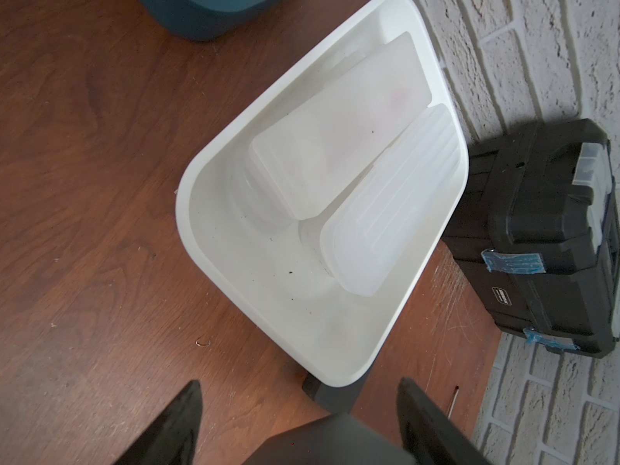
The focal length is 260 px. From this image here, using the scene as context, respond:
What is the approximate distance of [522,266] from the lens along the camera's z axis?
0.389 metres

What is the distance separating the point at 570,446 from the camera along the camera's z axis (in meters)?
0.495

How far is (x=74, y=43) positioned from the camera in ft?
0.635

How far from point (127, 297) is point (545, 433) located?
763mm

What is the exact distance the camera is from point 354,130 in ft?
0.743

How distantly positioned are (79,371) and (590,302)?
0.626m

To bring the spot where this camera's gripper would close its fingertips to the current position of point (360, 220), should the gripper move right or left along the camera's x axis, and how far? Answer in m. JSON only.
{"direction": "right", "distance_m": 0.049}

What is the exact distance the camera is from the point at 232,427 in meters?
0.266

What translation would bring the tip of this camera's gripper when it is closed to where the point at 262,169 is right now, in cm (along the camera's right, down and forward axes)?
(-3.2, -9.5, 9.6)

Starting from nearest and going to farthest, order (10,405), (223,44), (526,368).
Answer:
(10,405), (223,44), (526,368)

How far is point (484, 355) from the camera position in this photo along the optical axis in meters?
0.613

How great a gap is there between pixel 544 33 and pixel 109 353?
0.603 metres

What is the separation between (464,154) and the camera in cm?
34.1

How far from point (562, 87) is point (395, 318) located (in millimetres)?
407

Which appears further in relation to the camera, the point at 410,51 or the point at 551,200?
the point at 551,200

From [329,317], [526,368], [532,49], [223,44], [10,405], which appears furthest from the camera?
[526,368]

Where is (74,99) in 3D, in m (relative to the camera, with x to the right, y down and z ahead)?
(-0.178, -0.094, 0.194)

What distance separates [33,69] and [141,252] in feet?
0.456

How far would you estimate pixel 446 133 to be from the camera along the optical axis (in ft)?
1.002

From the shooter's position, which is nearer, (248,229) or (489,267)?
(248,229)

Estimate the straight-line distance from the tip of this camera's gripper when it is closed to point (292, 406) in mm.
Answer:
259

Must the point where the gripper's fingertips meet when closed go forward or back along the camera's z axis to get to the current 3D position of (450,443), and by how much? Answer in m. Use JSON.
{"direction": "back", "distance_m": 0.029}

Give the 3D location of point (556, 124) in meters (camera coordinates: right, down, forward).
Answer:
(0.360, -0.147, 0.399)

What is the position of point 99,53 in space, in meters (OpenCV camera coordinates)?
(-0.165, -0.131, 0.202)

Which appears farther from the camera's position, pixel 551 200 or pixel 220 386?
pixel 551 200

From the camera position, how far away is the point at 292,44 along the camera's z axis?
0.299 m

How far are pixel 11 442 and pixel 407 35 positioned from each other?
44.8 centimetres
